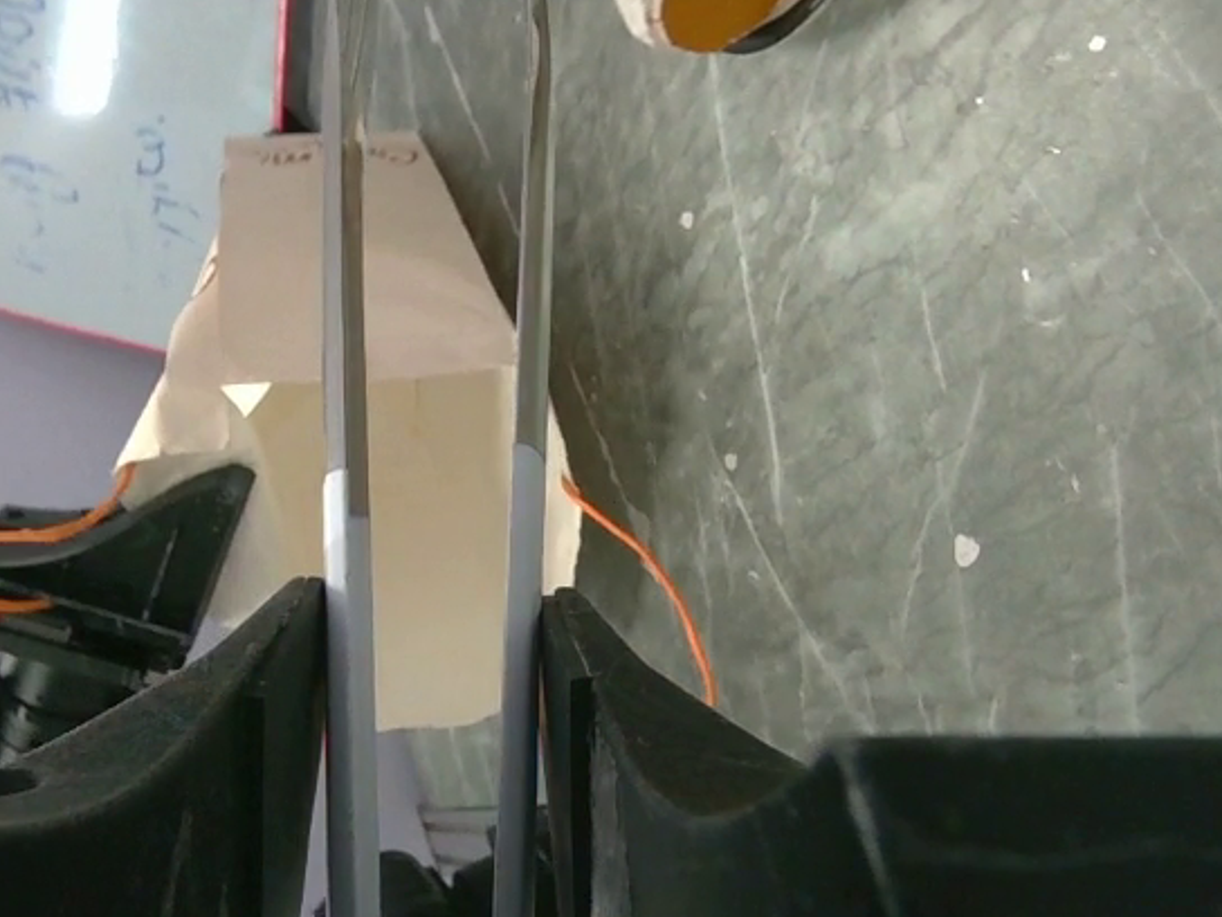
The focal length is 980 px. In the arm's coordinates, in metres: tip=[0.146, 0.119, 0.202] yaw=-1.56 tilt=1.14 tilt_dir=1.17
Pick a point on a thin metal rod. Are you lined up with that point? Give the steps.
Thin metal rod: at (515, 879)
Spot straight below the gripper: (1199, 386)
Gap right in the image ≈ 0.035 m (measured in the arm's xy plane; from this camera angle, the point appears left of the landing spot)
Gap up in the image ≈ -0.021 m
Image right, in the arm's axes = (cos(yaw), sin(yaw)) = (cos(-1.56), sin(-1.56)) = (0.011, -1.000)
Image up, in the arm's axes = (-sin(yaw), cos(yaw)) = (1.000, 0.011)
Move = gap right * image right + gap up * image up = 0.035 * (0.011, -1.000) + (-0.021) * (1.000, 0.011) = (-0.021, -0.035) m
Goal = tip + move = (0.146, 0.119) + (-0.021, -0.035) = (0.125, 0.084) m
Distance to move = sqrt((-0.021)^2 + (-0.035)^2) = 0.041 m
Lined up (within 0.02 m)? 0.041 >= 0.02, so no
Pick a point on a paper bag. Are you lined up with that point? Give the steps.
Paper bag: at (236, 407)
Spot straight below the gripper: (1199, 386)
Gap right in the image ≈ -0.240 m
Gap up in the image ≈ -0.065 m
Image right, in the arm's axes = (cos(yaw), sin(yaw)) = (cos(-1.56), sin(-1.56)) = (0.011, -1.000)
Image up, in the arm's axes = (-sin(yaw), cos(yaw)) = (1.000, 0.011)
Move = gap right * image right + gap up * image up = -0.240 * (0.011, -1.000) + (-0.065) * (1.000, 0.011) = (-0.068, 0.239) m
Goal = tip + move = (0.146, 0.119) + (-0.068, 0.239) = (0.078, 0.358) m
Distance to move = sqrt((-0.068)^2 + 0.239^2) = 0.248 m
Lined up (within 0.02 m)? 0.248 >= 0.02, so no
